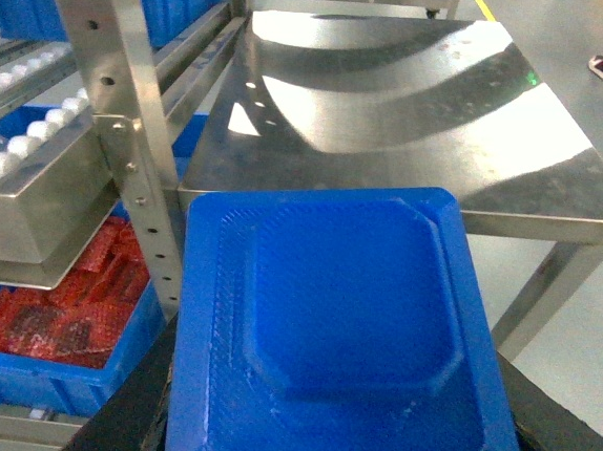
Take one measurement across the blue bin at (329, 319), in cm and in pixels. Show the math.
Physical size ~ 4.5 cm
Edge pixels: (180, 319), (485, 319)
Apparent size = 485 - 180 = 305 px
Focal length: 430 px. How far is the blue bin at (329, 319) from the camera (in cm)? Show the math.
Distance = focal length * physical size / apparent size = 430 * 4.5 / 305 = 6.3 cm
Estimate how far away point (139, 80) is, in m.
0.378
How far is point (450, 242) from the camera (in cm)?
6.6
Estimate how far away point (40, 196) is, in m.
0.329
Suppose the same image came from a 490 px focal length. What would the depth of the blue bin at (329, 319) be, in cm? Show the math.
Distance = focal length * physical size / apparent size = 490 * 4.5 / 305 = 7.2 cm
